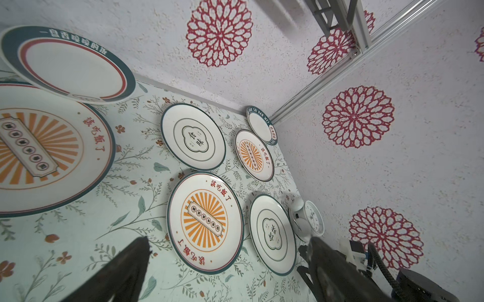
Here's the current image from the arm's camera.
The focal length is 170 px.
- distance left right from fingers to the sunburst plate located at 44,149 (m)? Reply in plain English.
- Measured left/right from the fingertips, the sunburst plate located at 44,149 sits 0.249 meters left.
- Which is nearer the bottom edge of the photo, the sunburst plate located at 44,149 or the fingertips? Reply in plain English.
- The fingertips are closer to the bottom edge than the sunburst plate located at 44,149.
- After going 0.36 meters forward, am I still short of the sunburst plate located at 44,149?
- no
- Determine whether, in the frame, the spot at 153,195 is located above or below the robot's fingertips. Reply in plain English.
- In the frame, the spot at 153,195 is above the robot's fingertips.
